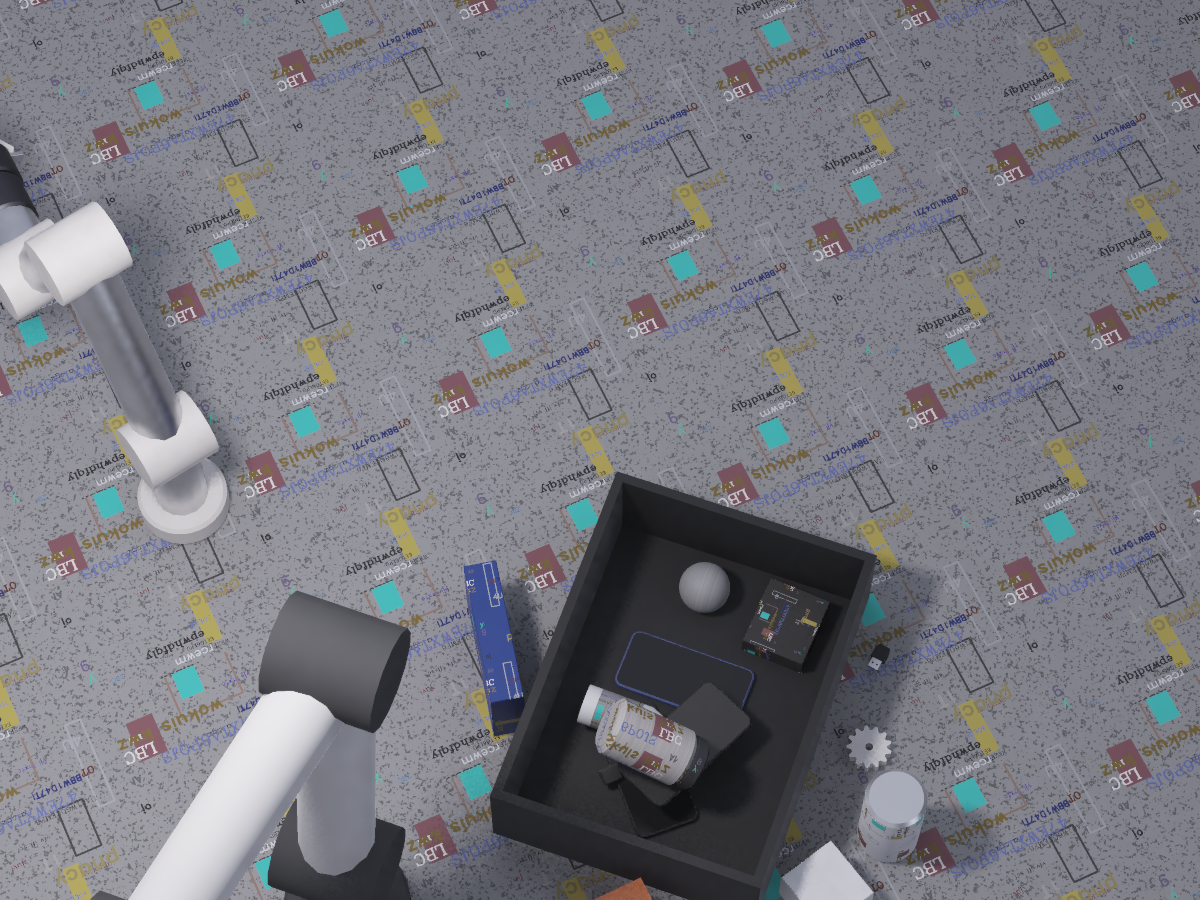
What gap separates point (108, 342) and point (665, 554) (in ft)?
2.241

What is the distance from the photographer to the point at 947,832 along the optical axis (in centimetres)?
358.4

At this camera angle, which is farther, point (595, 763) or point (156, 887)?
point (595, 763)

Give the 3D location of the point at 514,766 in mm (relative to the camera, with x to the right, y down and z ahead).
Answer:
(-91, 336, 3508)

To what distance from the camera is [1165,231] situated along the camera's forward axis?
12.798 feet

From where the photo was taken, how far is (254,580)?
3.711 m

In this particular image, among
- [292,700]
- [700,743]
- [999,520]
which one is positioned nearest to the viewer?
[292,700]

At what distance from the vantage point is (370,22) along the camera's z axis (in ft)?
13.206

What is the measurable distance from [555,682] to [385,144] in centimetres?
73.7

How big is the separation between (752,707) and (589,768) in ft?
0.634

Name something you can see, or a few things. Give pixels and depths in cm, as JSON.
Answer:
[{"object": "box", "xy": [785, 625], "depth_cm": 365.4}, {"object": "plug", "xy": [878, 656], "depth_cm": 366.2}]

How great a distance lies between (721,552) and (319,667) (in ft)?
2.608

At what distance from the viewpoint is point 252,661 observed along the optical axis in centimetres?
366.9

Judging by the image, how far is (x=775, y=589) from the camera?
12.047ft

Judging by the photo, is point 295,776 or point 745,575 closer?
point 295,776

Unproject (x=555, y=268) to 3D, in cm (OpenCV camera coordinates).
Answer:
(-5.2, -21.3, 388.0)

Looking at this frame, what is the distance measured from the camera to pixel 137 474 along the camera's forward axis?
376.7 cm

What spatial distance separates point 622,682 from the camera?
3647 millimetres
